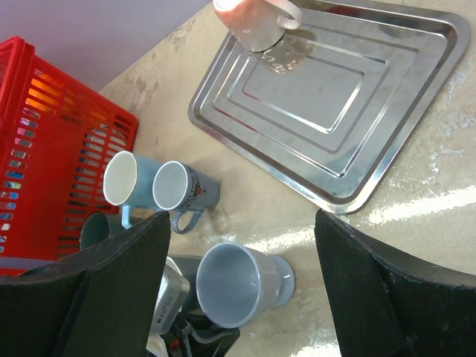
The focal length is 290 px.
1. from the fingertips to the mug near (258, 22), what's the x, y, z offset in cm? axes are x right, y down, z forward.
(2.2, -24.8, 26.7)
